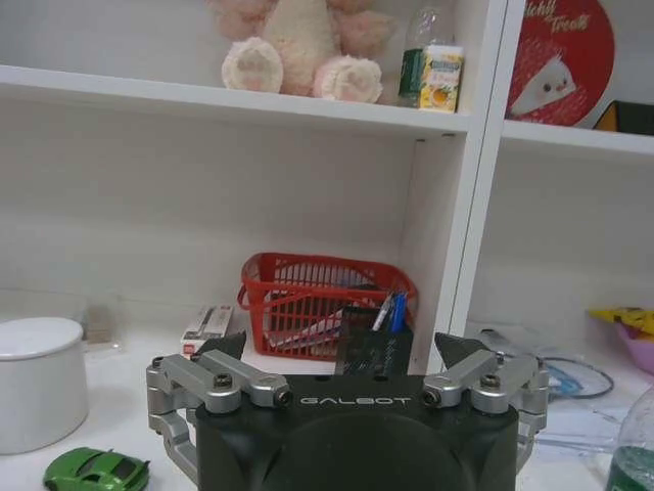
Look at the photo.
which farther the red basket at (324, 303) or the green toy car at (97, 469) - The red basket
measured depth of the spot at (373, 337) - 43 centimeters
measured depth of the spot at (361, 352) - 44 centimeters
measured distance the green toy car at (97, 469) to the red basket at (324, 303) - 31 centimeters
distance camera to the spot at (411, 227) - 65 centimeters
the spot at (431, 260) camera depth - 53 centimeters
